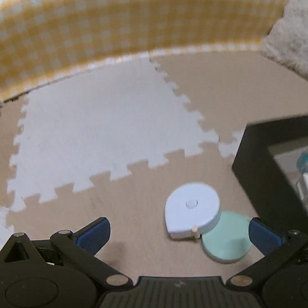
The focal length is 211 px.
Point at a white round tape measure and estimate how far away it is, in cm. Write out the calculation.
Position in the image: (192, 210)
Edge pixels: (164, 214), (219, 206)
Apparent size = √((219 - 164)² + (214 - 206)²) = 56 px
Real size ≈ 5.1 cm
Distance from the camera = focal length · real size / apparent size = 211 · 5.1 / 56 = 19.2 cm
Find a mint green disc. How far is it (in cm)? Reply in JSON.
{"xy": [226, 242], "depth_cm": 18.1}
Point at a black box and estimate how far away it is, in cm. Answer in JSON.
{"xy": [253, 159], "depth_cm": 19.8}
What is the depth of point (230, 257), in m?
0.17
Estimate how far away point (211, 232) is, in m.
0.19
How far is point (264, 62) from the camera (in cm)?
46.8
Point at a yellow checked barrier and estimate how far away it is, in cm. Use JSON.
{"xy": [112, 18], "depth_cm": 31.0}
